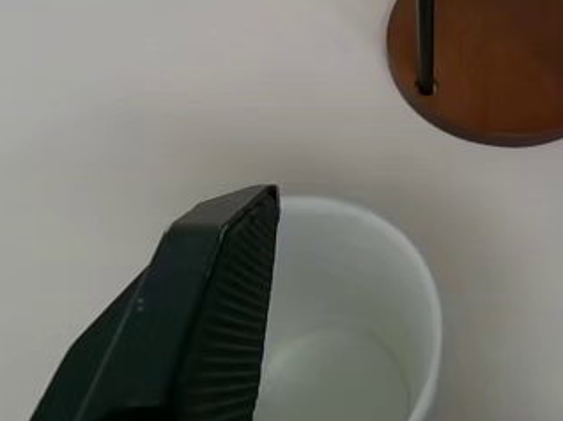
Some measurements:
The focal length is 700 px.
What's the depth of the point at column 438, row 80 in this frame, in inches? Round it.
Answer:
11 in
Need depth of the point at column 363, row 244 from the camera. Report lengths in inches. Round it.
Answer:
8 in
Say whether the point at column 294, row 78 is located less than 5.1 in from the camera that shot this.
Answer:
No
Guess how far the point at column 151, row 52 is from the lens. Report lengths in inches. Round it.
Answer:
13 in
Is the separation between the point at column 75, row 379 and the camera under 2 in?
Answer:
No
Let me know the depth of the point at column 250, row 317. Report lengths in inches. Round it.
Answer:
4 in
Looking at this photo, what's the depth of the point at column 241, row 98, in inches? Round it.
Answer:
12 in
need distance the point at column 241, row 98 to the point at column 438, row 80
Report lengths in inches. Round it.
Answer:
3 in
